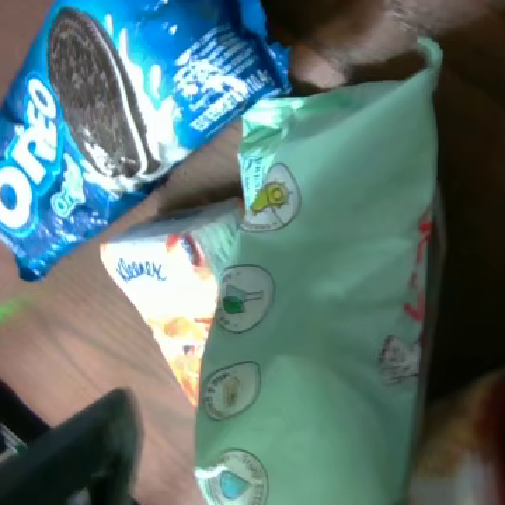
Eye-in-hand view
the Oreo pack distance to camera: 110 millimeters
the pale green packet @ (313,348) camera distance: 83 millimeters
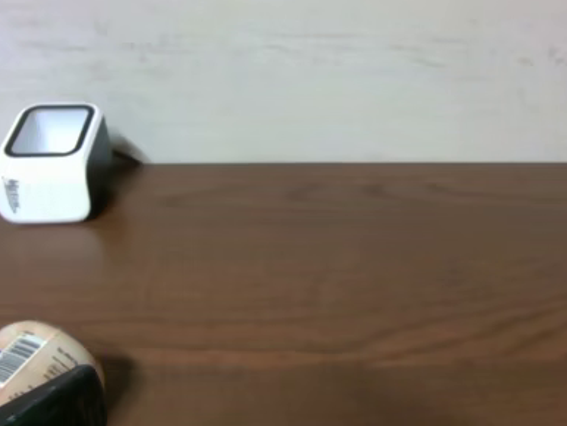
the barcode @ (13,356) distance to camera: 230 millimeters
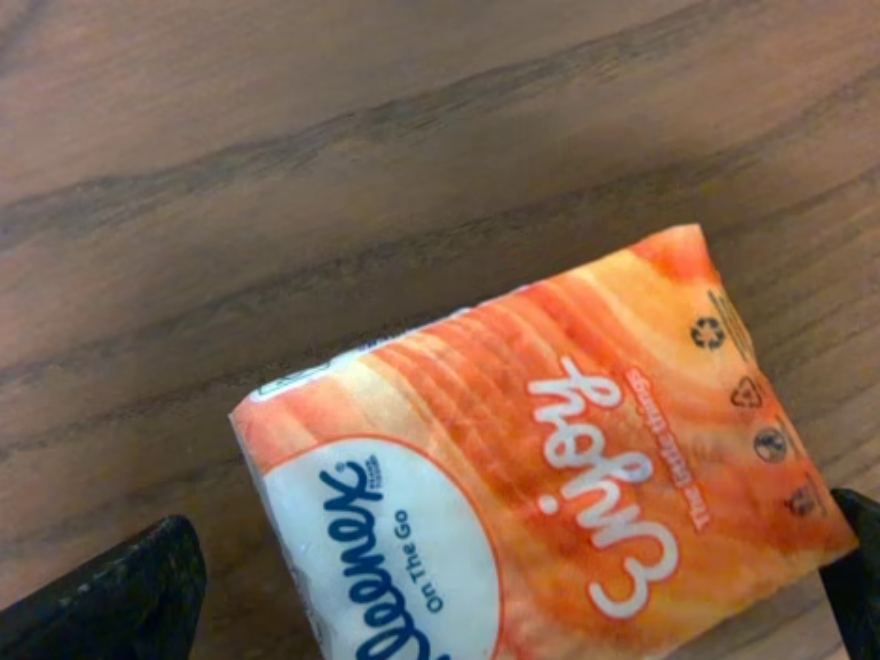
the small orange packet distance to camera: 83 millimeters
